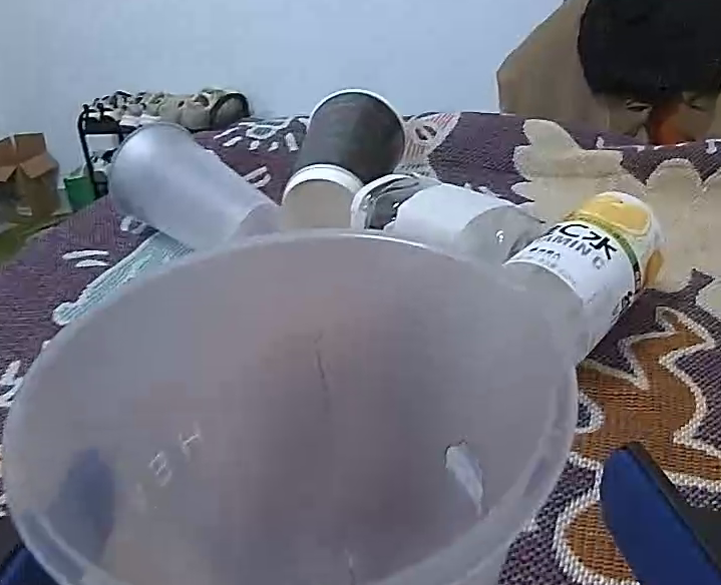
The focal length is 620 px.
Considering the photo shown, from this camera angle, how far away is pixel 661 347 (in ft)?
1.016

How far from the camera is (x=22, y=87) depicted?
2276mm

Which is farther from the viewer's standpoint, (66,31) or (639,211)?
(66,31)

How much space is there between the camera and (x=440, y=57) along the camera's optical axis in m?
1.707

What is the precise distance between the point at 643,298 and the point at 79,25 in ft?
7.620

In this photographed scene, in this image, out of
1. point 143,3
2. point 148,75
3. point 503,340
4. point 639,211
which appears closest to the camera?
point 503,340

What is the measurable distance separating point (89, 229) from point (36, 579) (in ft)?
1.457

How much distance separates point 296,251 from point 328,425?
1.56 inches

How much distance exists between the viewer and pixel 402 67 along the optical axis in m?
1.761

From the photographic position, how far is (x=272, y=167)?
0.566 meters

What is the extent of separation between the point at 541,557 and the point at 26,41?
2.666 metres

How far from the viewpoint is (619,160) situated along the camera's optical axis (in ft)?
1.595

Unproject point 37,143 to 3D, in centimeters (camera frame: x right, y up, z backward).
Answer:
(-142.7, 64.9, -240.1)

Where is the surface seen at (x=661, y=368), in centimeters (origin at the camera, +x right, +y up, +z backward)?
(15.9, -4.1, -29.7)

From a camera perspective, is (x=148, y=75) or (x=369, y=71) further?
(x=148, y=75)

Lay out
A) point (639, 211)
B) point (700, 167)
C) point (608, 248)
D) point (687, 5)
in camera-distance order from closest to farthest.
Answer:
point (608, 248), point (639, 211), point (700, 167), point (687, 5)

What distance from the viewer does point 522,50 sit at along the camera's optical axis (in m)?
1.021

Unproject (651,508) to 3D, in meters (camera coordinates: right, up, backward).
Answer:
(0.049, -0.037, -0.092)

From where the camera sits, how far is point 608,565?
0.205 metres

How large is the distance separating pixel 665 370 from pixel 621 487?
22.1 centimetres

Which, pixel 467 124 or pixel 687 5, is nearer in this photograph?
pixel 467 124

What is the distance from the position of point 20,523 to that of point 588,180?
1.653 feet

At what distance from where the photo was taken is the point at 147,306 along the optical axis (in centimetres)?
11.4
